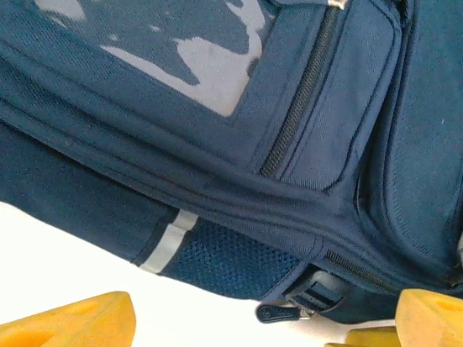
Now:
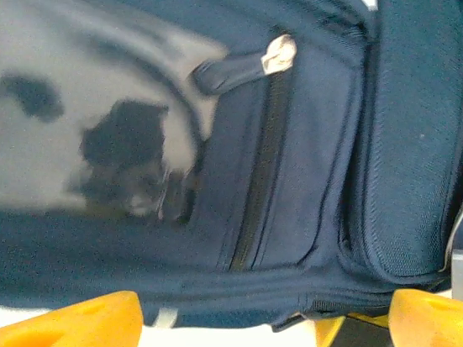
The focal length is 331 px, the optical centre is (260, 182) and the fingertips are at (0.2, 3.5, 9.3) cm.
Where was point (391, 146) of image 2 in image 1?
[416, 117]
